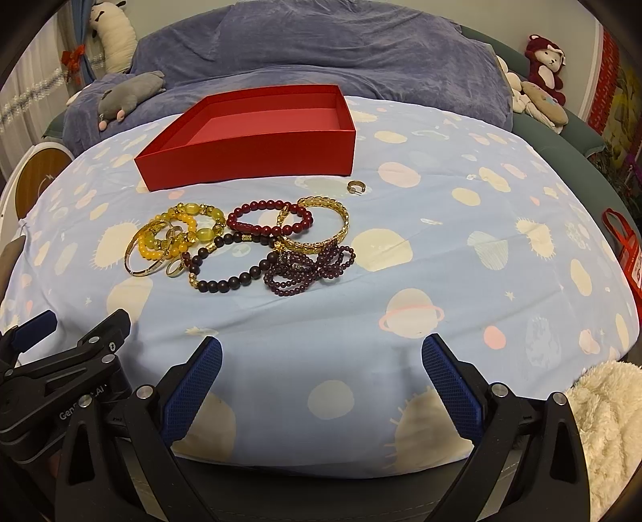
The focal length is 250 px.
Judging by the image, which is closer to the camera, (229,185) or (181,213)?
(181,213)

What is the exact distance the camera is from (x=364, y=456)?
0.10 m

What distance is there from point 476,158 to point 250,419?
0.41 m

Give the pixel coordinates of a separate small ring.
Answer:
[356, 187]

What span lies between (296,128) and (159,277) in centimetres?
27.6

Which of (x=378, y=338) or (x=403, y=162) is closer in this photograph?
(x=378, y=338)

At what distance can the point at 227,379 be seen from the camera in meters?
0.12

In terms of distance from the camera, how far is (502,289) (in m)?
0.16

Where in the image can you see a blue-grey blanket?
(321, 48)

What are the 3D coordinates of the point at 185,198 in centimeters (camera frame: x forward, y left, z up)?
(22.2, 14.1, 7.4)

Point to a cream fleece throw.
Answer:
(606, 422)

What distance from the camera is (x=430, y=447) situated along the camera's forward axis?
0.323ft

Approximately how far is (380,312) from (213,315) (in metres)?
0.11

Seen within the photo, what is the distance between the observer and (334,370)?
12.8 cm

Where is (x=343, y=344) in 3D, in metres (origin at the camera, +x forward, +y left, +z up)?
(0.137, -0.012, -0.042)

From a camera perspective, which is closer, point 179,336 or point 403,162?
point 179,336

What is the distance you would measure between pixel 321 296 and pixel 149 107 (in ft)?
3.96

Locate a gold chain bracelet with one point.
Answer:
(317, 225)

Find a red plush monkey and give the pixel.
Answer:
(546, 64)

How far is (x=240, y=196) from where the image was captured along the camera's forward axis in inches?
8.69

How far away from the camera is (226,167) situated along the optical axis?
224mm

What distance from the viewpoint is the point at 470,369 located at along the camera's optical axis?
78mm
